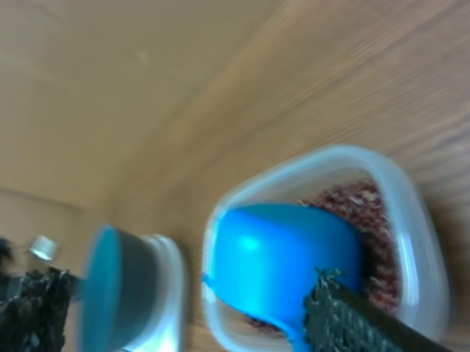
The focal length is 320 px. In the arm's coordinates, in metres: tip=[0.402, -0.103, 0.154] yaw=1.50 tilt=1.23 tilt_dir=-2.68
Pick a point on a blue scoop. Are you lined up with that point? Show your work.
Blue scoop: pixel (280, 240)
Going straight down, the gripper lands at: (432, 322)
Error right in the image ≈ -0.026 m
Error up in the image ≈ 0.037 m
Image right, in the arm's axes = (cos(yaw), sin(yaw)) = (cos(1.50), sin(1.50)) = (0.071, 0.997)
Image up, in the arm's axes = (-sin(yaw), cos(yaw)) = (-0.997, 0.071)
Move = error right × image right + error up × image up = -0.026 × (0.071, 0.997) + 0.037 × (-0.997, 0.071) = (-0.039, -0.023) m
Target = tip + move = (0.402, -0.103) + (-0.039, -0.023) = (0.363, -0.126) m
Length of the move = √((-0.039)² + (-0.023)²) = 0.045 m
Lined up (within 0.02 m)? 0.045 ≥ 0.02, so no
